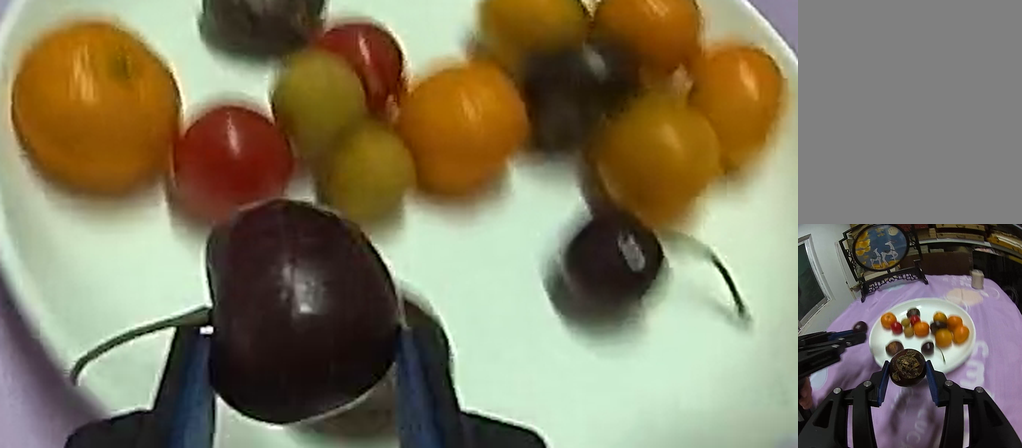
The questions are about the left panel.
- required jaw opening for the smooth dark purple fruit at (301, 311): 1 inch.
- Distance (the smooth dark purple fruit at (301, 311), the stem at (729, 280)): 7 inches.
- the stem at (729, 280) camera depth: 9 inches.
